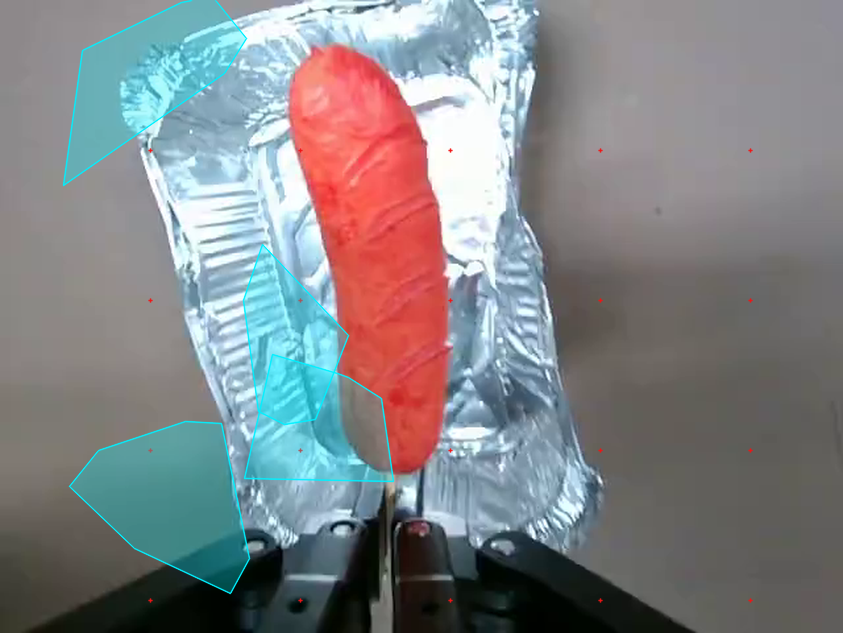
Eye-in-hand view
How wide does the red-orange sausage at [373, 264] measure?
1.0 inches

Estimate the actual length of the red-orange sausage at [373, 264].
3.7 inches

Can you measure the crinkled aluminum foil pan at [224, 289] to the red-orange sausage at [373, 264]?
5.5 inches

